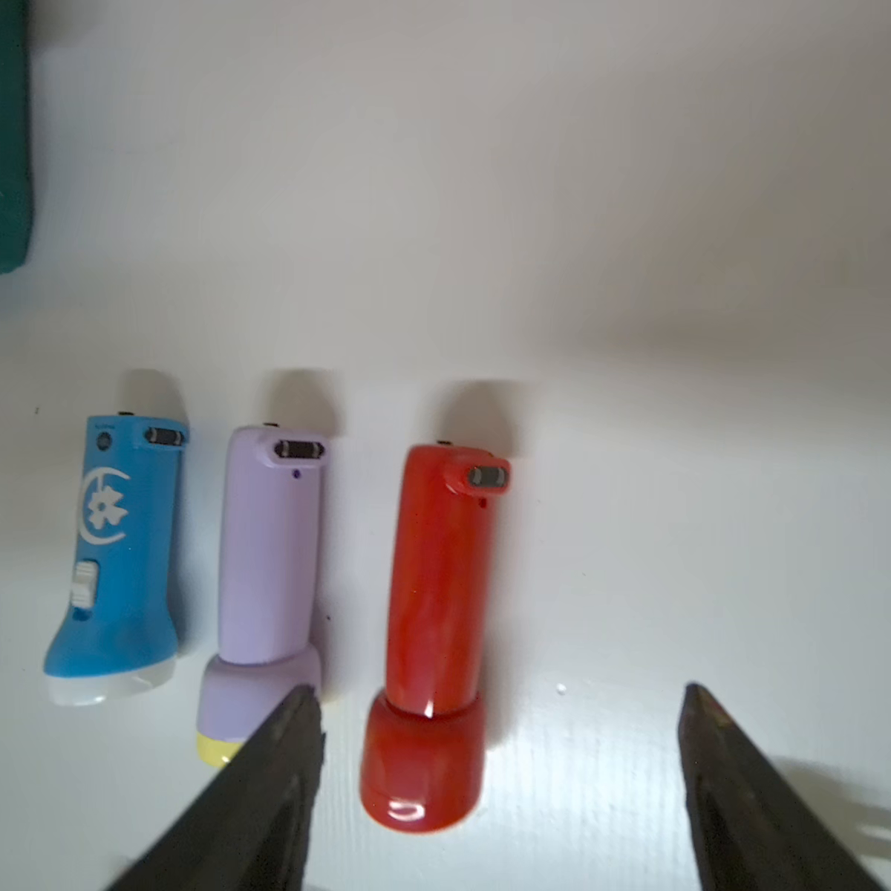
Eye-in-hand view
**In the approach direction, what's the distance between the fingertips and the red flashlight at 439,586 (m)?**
0.073 m.

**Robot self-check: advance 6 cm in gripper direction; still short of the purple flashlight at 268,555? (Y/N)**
Y.

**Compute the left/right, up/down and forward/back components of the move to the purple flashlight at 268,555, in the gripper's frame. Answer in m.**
Left: 0.094 m, then down: 0.041 m, then forward: 0.095 m.

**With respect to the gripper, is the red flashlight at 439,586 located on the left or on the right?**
Left.

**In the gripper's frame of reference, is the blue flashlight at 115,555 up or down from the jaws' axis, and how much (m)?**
Down: 0.055 m.

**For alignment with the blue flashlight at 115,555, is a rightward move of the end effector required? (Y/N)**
N.

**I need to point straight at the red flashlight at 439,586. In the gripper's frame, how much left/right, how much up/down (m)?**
Left: 0.023 m, then down: 0.036 m.

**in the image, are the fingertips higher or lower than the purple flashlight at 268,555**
Lower.

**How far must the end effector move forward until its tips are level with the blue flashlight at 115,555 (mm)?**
111 mm.

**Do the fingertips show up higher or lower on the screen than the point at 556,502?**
Lower.

